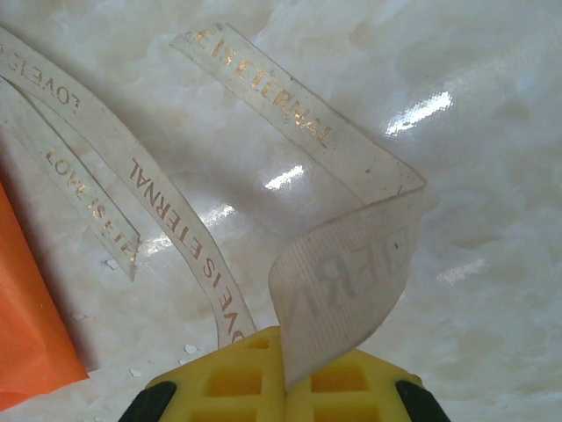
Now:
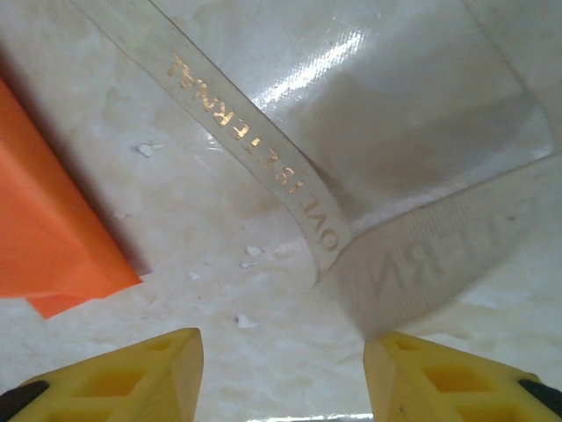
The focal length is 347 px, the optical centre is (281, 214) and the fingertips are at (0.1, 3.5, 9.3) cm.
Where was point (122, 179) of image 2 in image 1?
[87, 286]
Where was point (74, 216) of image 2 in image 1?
[40, 314]
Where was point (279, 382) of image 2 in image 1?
out of view
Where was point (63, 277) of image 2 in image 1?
[13, 372]
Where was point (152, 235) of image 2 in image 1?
[105, 334]
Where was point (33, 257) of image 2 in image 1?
out of view
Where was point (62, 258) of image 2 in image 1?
[18, 352]
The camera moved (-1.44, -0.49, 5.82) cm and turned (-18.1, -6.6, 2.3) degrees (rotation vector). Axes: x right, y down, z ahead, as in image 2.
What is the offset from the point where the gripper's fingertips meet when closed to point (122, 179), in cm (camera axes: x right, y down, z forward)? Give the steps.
Match in image 1: (87, 286)
Lens distortion: small, but there's too little parallax to triangulate reliably
Depth by eye ≈ 18.1 cm
Right of the camera = (x - centre x) · depth / focal length = (122 - 281) · 18.1 / 347 = -8.3 cm
Down from the camera = (y - centre y) · depth / focal length = (179 - 214) · 18.1 / 347 = -1.8 cm
From the fingertips = (right, down, depth) - fingertips = (-8.3, -1.8, 18.1) - (0.1, 3.5, 9.3) = (-8.4, -5.3, 8.8) cm
Between the fingers? no
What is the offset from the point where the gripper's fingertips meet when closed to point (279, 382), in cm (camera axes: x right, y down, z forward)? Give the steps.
Match in image 1: out of view, so can't triangulate
Depth by eye ≈ 23.3 cm
Right of the camera = (x - centre x) · depth / focal length = (279 - 281) · 23.3 / 347 = -0.1 cm
Down from the camera = (y - centre y) · depth / focal length = (382 - 214) · 23.3 / 347 = 11.3 cm
From the fingertips = (right, down, depth) - fingertips = (-0.1, 11.3, 23.3) - (0.1, 3.5, 9.3) = (-0.2, 7.8, 14.0) cm
Between the fingers? no
